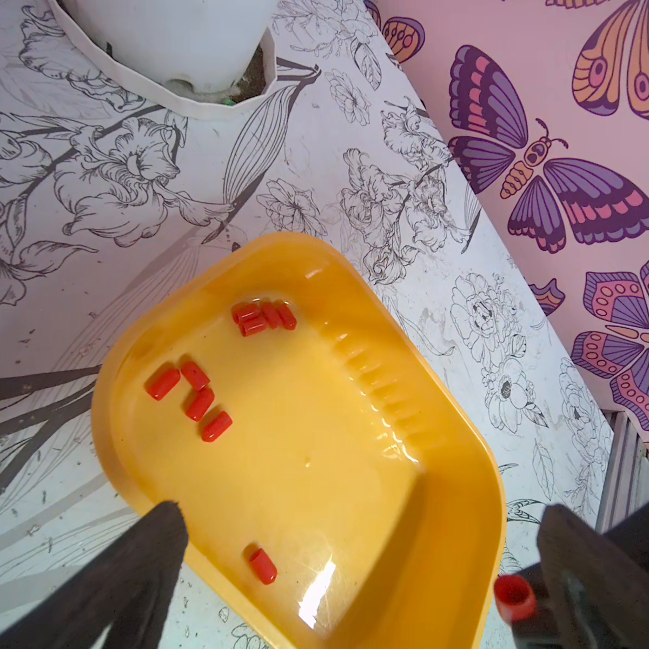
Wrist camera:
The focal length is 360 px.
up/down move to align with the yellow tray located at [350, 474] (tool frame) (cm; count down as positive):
12.7
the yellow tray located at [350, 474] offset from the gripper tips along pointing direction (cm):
12.7
